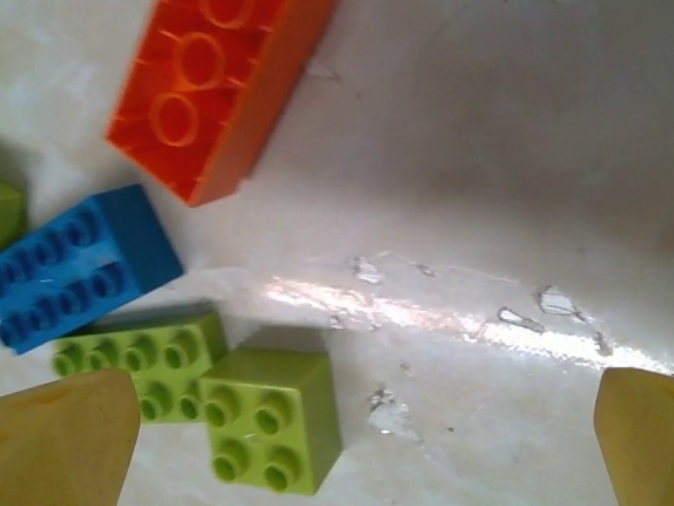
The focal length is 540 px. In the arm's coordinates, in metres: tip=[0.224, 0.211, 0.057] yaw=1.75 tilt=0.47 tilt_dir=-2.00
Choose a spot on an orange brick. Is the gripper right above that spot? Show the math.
Orange brick: at (242, 13)
Where the gripper would land: (439, 297)
Offset right in the picture ≈ -0.042 m
Offset up in the picture ≈ 0.069 m
Picture right, in the arm's axes = (cos(yaw), sin(yaw)) = (cos(1.75), sin(1.75)) = (-0.178, 0.984)
Picture up, in the arm's axes = (-sin(yaw), cos(yaw)) = (-0.984, -0.178)
Move = offset right · picture right + offset up · picture up = -0.042 · (-0.178, 0.984) + 0.069 · (-0.984, -0.178) = (-0.060, -0.054) m
Goal = tip + move = (0.224, 0.211) + (-0.060, -0.054) = (0.164, 0.157) m
Distance to move = √((-0.060)² + (-0.054)²) = 0.081 m
Lined up (within 0.02 m)? 0.081 ≥ 0.02, so no
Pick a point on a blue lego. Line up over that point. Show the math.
Blue lego: at (105, 253)
Where the gripper would land: (439, 297)
Offset right in the picture ≈ -0.091 m
Offset up in the picture ≈ 0.007 m
Picture right, in the arm's axes = (cos(yaw), sin(yaw)) = (cos(1.75), sin(1.75)) = (-0.178, 0.984)
Picture up, in the arm's axes = (-sin(yaw), cos(yaw)) = (-0.984, -0.178)
Move = offset right · picture right + offset up · picture up = -0.091 · (-0.178, 0.984) + 0.007 · (-0.984, -0.178) = (0.009, -0.091) m
Goal = tip + move = (0.224, 0.211) + (0.009, -0.091) = (0.233, 0.120) m
Distance to move = √(0.009² + (-0.091)²) = 0.091 m
Lined up before moving (within 0.02 m)? 0.091 ≥ 0.02, so no
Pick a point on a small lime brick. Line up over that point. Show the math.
Small lime brick: at (270, 399)
Where the gripper would land: (439, 297)
Offset right in the picture ≈ -0.039 m
Offset up in the picture ≈ -0.026 m
Picture right, in the arm's axes = (cos(yaw), sin(yaw)) = (cos(1.75), sin(1.75)) = (-0.178, 0.984)
Picture up, in the arm's axes = (-sin(yaw), cos(yaw)) = (-0.984, -0.178)
Move = offset right · picture right + offset up · picture up = -0.039 · (-0.178, 0.984) + (-0.026) · (-0.984, -0.178) = (0.033, -0.034) m
Goal = tip + move = (0.224, 0.211) + (0.033, -0.034) = (0.257, 0.177) m
Distance to move = √(0.033² + (-0.034)²) = 0.047 m
Lined up before moving (within 0.02 m)? 0.047 ≥ 0.02, so no
